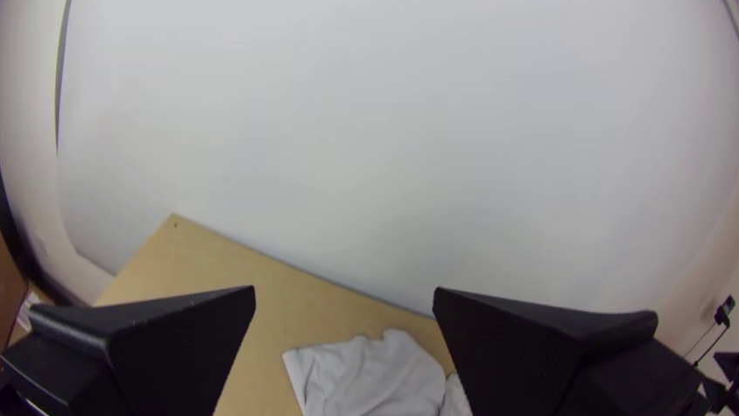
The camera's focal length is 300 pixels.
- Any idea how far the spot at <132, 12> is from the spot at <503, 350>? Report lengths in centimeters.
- 59.1 centimeters
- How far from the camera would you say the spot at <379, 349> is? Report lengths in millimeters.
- 468 millimeters
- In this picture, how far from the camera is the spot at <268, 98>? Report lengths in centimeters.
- 39.4 centimeters
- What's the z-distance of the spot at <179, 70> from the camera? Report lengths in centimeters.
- 36.0 centimeters
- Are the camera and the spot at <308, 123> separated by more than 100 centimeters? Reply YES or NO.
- NO
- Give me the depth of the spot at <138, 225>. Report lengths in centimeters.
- 52.2 centimeters
